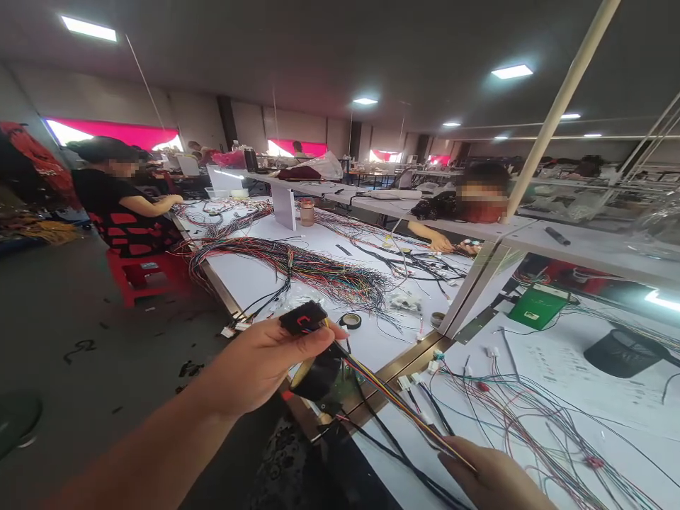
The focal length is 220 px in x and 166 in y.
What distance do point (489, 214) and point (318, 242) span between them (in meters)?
0.782

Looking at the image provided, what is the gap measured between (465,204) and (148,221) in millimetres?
1766

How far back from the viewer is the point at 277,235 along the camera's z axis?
3.890 ft

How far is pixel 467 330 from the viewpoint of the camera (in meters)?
0.575

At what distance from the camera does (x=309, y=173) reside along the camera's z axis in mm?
1058

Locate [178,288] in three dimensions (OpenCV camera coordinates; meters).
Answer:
(-1.228, 0.342, 1.785)

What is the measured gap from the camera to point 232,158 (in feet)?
4.664

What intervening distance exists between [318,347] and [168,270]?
1939 mm

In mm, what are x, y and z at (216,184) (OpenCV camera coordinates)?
(-1062, -818, 1991)

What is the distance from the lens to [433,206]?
1.469ft

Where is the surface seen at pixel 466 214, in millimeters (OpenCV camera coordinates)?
(262, -111, 447)

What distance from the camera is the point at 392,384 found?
432 millimetres

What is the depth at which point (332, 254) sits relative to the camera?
96.7cm

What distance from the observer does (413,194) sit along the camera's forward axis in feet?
2.189

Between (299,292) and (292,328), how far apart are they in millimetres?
452

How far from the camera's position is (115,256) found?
1.522 metres
